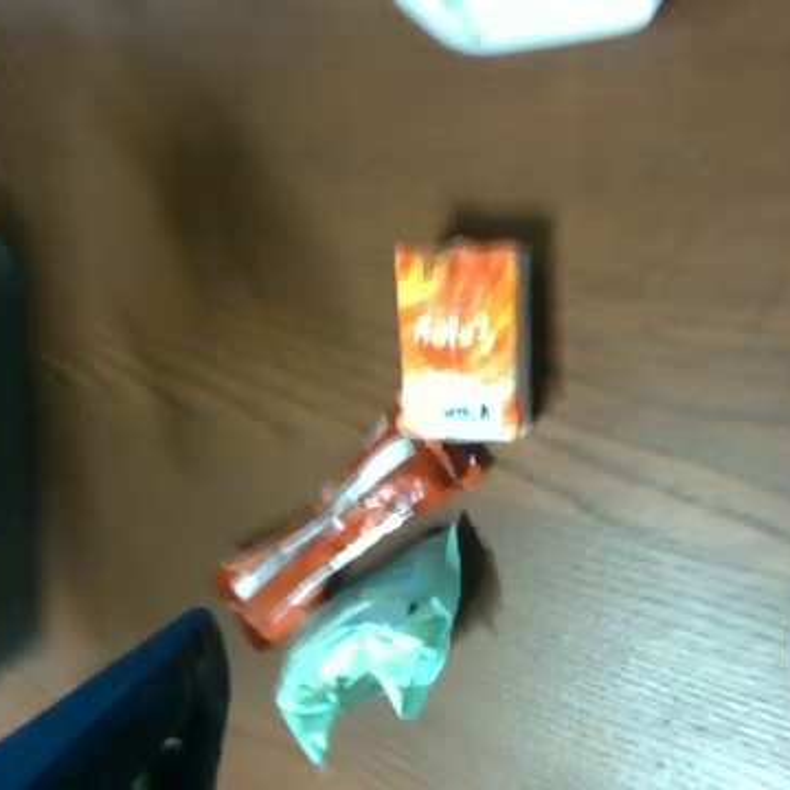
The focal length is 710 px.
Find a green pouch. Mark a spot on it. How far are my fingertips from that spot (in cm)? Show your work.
Where the fingertips would meet: at (490, 653), depth ≈ 9.5 cm
Green pouch: at (369, 650), depth ≈ 29.1 cm
Ahead = object depth − fingertip depth = 29.1 − 9.5 = 19.6 cm
Right of the fingertips ≈ -5.0 cm
Down from the fingertips ≈ 7.1 cm
Straight-line distance = √(ahead² + right² + down²) = √(19.6² + (-5.0)² + 7.1²) = 21.4 cm
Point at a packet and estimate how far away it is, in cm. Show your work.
Location: (461, 284)
Edge pixels: (461, 242), (466, 439)
Apparent span = √((466 − 461)² + (439 − 242)²) = 197 px
Real span ≈ 7.5 cm
Distance = focal length × real span / apparent span = 710 × 7.5 / 197 = 27.0 cm
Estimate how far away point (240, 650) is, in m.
0.410
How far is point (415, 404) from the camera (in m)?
0.277
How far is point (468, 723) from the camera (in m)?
0.329
